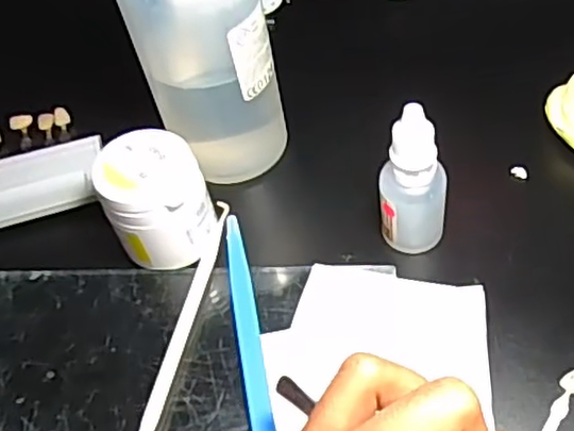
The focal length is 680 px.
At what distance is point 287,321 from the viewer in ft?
1.03

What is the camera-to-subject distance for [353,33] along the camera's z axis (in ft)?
1.56

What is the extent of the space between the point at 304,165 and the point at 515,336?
22.6cm

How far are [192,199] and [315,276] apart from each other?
65mm

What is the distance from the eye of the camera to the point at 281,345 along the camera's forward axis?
0.31 meters

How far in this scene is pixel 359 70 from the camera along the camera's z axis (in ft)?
1.59

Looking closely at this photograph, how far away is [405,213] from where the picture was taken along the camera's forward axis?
1.034 feet

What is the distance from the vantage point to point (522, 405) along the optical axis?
0.27m

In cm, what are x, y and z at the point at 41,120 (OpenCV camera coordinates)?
(-12.9, -5.1, 40.3)

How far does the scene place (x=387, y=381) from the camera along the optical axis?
205 millimetres

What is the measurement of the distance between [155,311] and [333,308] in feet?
0.26

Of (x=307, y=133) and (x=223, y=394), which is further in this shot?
(x=307, y=133)

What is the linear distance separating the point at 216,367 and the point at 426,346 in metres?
0.09

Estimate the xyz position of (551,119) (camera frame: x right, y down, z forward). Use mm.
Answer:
(145, -53, 357)

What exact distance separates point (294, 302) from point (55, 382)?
0.10 m

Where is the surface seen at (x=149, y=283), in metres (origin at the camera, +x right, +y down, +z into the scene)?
(-0.061, 0.031, 0.334)

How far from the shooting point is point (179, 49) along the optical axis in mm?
310

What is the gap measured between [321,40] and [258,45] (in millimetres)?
159

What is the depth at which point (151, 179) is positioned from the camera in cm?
30.9
